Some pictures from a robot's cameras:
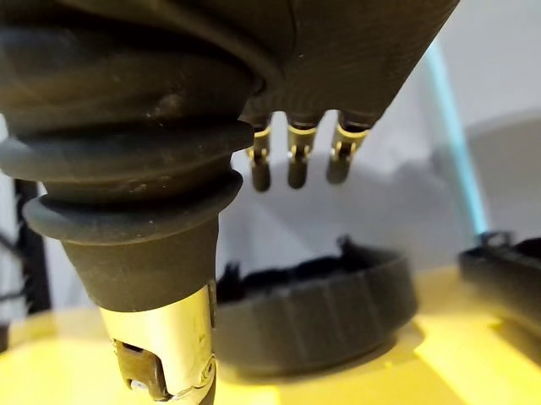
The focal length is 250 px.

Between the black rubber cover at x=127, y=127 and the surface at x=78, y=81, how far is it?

1.0 centimetres.

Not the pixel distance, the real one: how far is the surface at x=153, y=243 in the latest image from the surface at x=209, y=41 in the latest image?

4.7 centimetres.

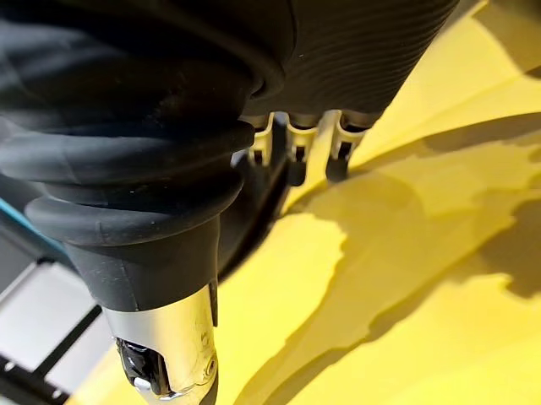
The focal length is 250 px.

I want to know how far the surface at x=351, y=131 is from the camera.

11.6 centimetres.

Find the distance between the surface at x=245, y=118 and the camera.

11.5 centimetres.

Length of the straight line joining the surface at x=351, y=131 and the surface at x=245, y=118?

4.9 centimetres.

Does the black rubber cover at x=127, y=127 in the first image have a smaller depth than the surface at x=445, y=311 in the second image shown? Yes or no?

Yes.

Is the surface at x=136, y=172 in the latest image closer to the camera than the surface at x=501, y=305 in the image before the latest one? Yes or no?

Yes.

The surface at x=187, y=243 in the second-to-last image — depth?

7.1 centimetres.

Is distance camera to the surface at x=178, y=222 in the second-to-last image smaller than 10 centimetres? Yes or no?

Yes.

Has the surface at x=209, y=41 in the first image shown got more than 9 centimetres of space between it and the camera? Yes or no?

No.

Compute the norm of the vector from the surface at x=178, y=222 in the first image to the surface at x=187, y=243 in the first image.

1.2 centimetres.

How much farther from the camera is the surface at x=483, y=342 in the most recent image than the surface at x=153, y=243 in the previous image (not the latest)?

2.8 centimetres.

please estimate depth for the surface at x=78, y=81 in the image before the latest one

4.4 centimetres.

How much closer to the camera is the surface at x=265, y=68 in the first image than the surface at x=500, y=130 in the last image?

8.0 centimetres.

